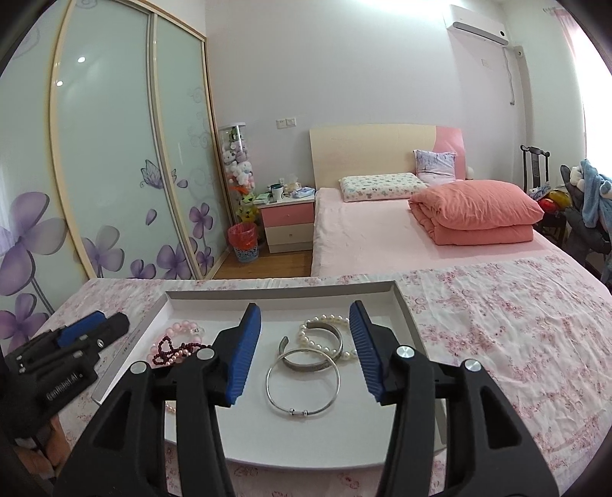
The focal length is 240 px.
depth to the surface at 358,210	1.49 m
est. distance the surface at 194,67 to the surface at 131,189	1.35 m
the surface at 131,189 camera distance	1.00 m
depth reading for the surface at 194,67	1.45 m
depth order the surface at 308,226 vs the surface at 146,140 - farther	The surface at 308,226
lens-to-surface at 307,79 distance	1.70 m
